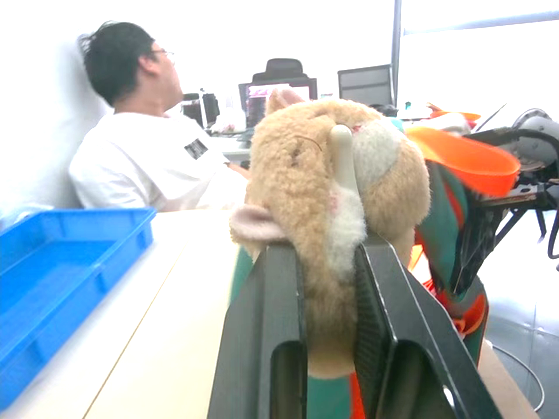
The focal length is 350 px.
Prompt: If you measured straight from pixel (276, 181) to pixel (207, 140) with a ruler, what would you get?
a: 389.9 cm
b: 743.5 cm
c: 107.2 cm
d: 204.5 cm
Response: c

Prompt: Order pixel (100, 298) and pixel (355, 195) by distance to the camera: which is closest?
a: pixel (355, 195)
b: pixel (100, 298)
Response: a

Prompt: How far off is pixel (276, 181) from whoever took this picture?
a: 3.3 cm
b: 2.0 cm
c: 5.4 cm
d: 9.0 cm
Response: d

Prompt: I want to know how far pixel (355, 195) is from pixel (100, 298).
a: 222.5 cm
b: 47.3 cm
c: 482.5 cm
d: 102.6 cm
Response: b

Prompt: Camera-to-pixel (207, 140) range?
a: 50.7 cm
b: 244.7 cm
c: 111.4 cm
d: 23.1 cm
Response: c

